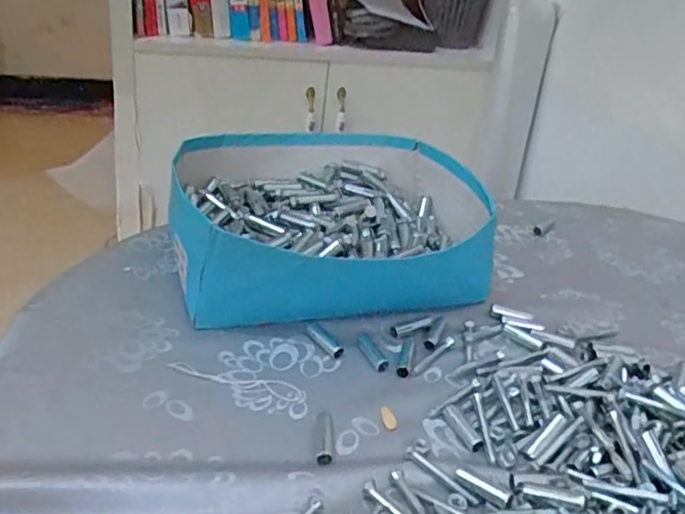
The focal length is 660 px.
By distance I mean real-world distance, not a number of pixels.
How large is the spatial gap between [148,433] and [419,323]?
251 mm

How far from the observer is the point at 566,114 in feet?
4.332

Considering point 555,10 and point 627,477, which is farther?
point 555,10

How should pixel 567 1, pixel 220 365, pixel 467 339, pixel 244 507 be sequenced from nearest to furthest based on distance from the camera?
pixel 244 507 → pixel 220 365 → pixel 467 339 → pixel 567 1

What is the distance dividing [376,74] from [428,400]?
960 mm

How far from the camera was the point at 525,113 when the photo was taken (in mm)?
1388

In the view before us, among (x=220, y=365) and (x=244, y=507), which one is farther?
(x=220, y=365)

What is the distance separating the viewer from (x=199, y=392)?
19.17 inches

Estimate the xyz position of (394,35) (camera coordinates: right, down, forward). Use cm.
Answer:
(10.6, -45.4, 134.9)

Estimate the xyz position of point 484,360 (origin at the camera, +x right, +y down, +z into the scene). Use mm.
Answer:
(119, 87, 553)

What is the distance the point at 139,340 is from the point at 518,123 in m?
1.077

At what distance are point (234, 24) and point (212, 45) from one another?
4.71 inches

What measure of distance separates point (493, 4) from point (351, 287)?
1042 mm

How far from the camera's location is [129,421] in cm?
45.3

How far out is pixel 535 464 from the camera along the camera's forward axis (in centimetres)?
45.6

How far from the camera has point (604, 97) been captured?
1235 millimetres

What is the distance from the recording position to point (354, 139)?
0.738 metres

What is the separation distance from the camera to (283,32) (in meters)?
1.348

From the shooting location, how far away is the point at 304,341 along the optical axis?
1.798ft

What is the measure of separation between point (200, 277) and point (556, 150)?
983mm

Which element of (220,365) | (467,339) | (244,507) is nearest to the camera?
(244,507)

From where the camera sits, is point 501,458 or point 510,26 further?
point 510,26

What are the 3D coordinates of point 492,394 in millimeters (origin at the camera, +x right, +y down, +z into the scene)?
(117, 107, 512)
